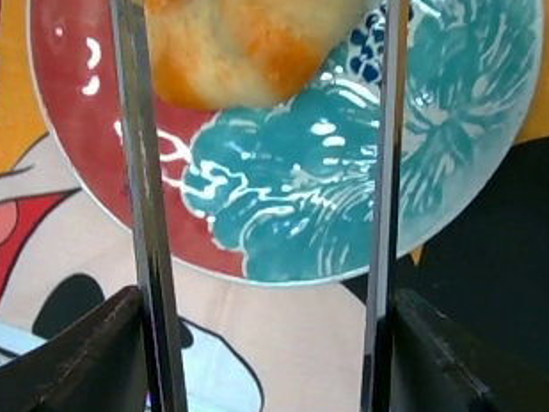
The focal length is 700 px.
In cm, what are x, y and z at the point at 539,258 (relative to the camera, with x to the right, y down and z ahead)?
(11.4, 2.3, 30.4)

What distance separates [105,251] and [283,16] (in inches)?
6.31

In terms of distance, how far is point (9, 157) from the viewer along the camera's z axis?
1.166ft

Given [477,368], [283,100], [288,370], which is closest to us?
[477,368]

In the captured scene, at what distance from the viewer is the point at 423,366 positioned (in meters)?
0.105

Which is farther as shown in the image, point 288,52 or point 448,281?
point 448,281

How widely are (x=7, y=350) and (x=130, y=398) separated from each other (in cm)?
29.2

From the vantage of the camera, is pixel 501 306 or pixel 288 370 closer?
pixel 501 306

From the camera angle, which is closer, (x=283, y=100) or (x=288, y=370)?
(x=283, y=100)

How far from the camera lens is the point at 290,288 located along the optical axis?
0.334 meters

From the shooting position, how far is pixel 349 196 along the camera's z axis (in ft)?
1.001

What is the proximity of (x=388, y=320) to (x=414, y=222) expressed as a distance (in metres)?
0.159

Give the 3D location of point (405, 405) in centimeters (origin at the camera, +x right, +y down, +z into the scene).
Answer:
(2.3, 3.5, 12.1)

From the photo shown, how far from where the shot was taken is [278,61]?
267mm

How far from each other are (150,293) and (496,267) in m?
0.208

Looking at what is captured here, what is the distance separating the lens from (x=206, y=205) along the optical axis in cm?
32.1

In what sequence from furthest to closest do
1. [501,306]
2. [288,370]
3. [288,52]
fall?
[288,370]
[501,306]
[288,52]

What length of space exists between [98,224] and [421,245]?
15.9cm

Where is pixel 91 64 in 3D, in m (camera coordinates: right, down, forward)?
(-0.083, -0.064, 0.315)

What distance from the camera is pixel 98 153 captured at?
32.1 cm

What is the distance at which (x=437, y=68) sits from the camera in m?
0.286

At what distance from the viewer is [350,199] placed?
30.5 cm

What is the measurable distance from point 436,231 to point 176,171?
4.70 inches
